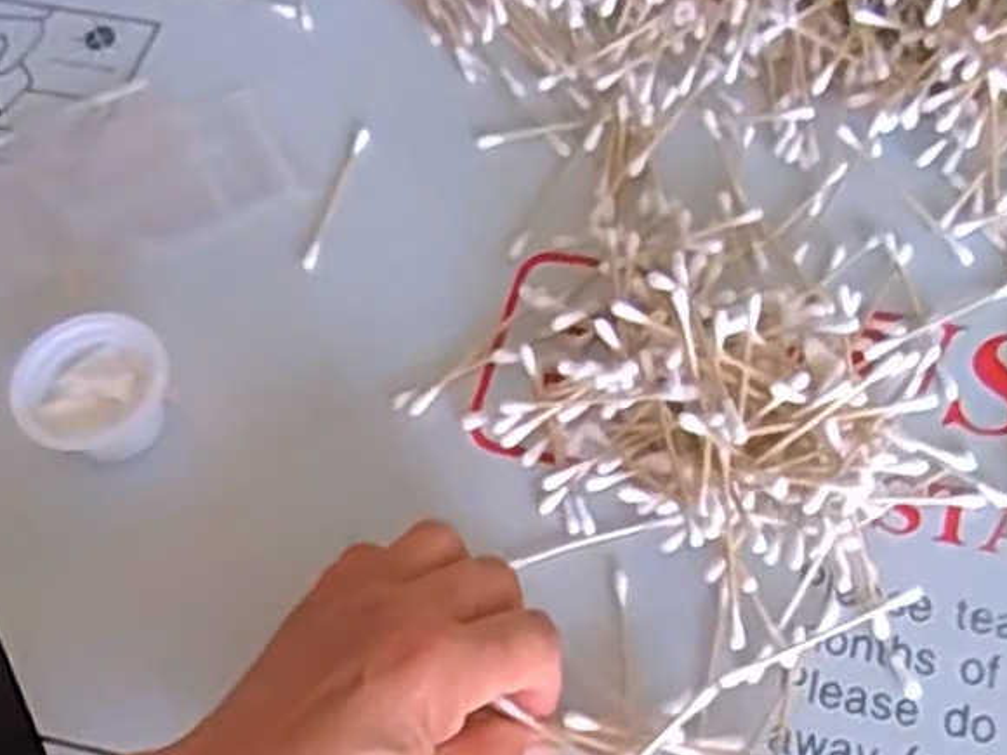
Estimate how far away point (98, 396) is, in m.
0.43
